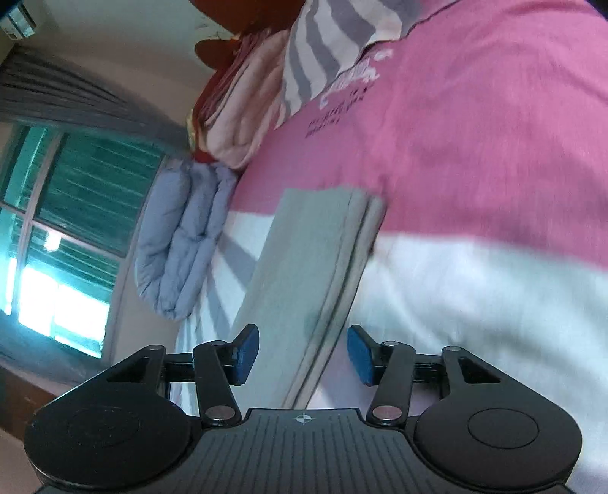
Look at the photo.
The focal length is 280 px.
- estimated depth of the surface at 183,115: 154.6 centimetres
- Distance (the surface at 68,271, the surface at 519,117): 226.0 centimetres
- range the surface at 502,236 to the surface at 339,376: 11.8 centimetres
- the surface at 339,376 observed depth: 15.9 centimetres
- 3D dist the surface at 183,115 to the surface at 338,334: 188.9 centimetres
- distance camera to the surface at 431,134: 15.5 centimetres
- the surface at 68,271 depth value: 146.2 centimetres
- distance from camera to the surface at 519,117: 9.7 centimetres
